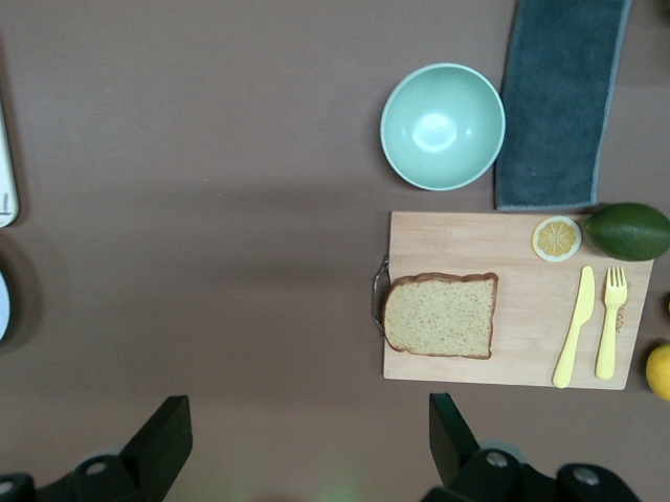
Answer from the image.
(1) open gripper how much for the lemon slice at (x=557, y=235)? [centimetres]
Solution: 6cm
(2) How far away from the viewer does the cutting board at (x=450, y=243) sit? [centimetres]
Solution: 51cm
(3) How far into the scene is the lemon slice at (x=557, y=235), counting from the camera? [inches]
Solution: 20in
